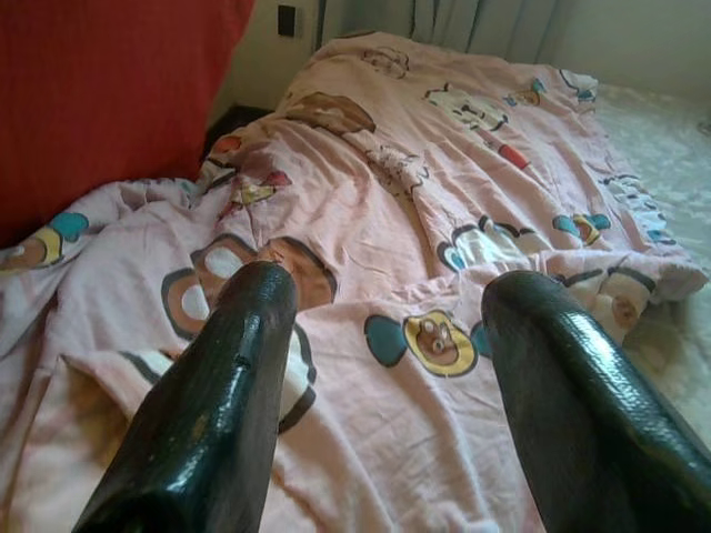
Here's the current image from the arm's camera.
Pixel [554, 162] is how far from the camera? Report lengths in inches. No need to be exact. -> roughly 33 inches
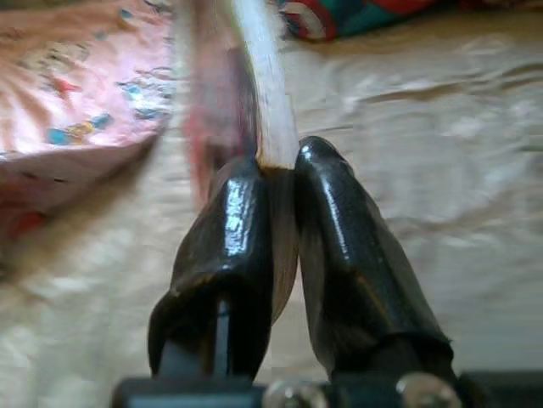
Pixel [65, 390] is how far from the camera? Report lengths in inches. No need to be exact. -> roughly 15 inches
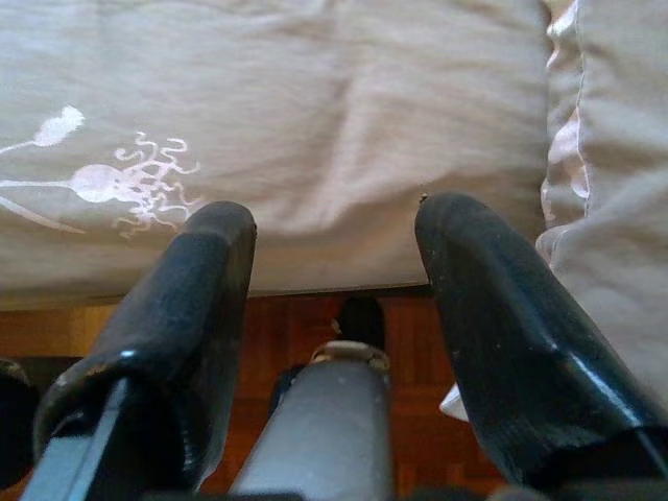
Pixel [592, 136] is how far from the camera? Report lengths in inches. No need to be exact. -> roughly 7 inches
